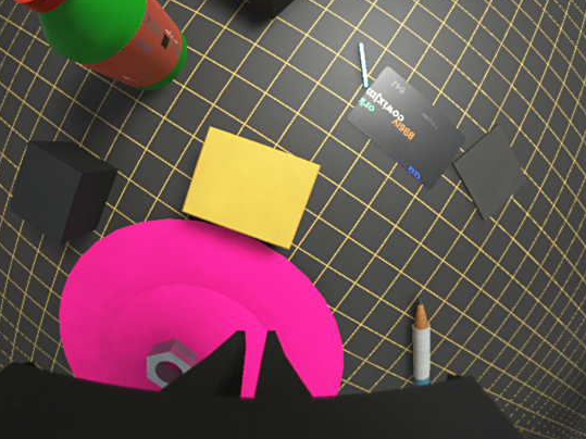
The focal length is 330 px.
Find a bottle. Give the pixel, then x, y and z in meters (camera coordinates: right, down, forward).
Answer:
(100,15), at (-0.084, -0.089, 0.109)

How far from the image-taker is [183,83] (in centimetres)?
21.9

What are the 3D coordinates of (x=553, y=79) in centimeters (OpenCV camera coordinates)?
(25.0, -13.0, 22.8)

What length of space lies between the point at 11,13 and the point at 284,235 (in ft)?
1.099

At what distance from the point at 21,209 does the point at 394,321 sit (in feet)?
0.988

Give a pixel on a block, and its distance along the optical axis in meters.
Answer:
(250, 188), 0.192 meters

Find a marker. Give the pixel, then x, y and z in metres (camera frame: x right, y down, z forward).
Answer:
(421, 346), at (0.108, 0.107, 0.252)

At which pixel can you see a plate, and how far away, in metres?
(192, 304), 0.246 metres

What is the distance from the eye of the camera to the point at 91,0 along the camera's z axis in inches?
3.96

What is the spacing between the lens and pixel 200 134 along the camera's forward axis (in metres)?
0.227

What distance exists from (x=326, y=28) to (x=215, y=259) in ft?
0.616

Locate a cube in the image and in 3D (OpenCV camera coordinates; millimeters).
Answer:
[62,189], at (-148, -18, 177)

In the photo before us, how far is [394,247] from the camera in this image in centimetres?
24.9

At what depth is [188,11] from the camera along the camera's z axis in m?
0.208

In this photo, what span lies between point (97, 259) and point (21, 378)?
0.220 meters

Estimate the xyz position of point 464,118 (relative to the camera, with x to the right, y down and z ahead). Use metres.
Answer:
(0.138, -0.079, 0.232)

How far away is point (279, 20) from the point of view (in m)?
0.213

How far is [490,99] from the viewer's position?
0.230 metres

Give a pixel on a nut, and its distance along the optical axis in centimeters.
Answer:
[170, 353], 23.2 centimeters

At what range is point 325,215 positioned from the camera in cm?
24.2
